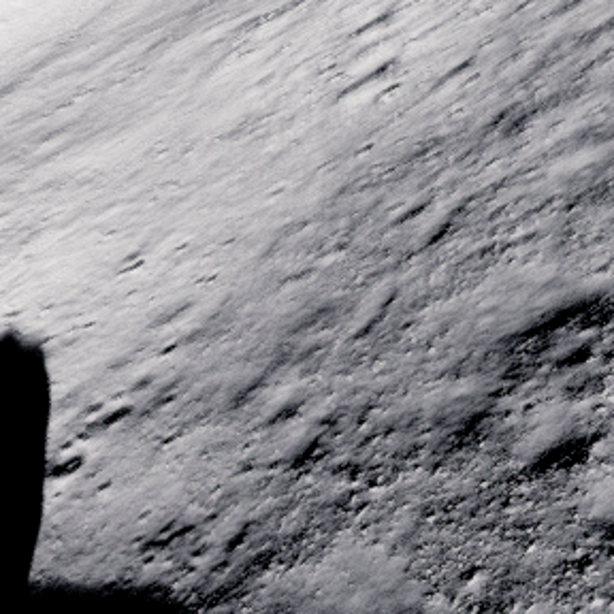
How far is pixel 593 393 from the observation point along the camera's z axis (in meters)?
7.27

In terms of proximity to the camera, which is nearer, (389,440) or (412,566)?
(412,566)

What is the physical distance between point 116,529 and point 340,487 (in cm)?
397

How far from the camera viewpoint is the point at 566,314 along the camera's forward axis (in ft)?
27.1

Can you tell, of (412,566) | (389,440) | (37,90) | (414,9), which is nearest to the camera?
(412,566)

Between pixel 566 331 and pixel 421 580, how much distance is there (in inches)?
128

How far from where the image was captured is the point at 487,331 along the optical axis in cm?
882

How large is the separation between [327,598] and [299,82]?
1518 cm

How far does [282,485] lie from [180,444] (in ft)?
8.58

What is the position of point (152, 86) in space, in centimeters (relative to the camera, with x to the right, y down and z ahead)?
(-609, -859, 2588)

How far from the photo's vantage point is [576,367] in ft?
25.0

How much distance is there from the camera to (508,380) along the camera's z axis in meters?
8.05

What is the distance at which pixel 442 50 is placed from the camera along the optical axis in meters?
15.7

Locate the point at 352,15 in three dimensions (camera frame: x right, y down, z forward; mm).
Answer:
(1268, -8652, 20421)

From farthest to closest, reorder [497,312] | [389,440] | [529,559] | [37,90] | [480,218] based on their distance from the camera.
[37,90] > [480,218] > [497,312] > [389,440] > [529,559]

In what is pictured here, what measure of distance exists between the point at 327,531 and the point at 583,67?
8.85m

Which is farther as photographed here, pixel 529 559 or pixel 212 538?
pixel 212 538

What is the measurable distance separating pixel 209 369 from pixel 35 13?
4675 cm

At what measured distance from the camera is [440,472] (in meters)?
7.63

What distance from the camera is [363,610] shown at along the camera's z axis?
688 cm

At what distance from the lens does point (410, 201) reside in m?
12.2

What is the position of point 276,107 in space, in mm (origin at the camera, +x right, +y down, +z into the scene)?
(-933, -5527, 18846)

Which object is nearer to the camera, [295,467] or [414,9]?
[295,467]
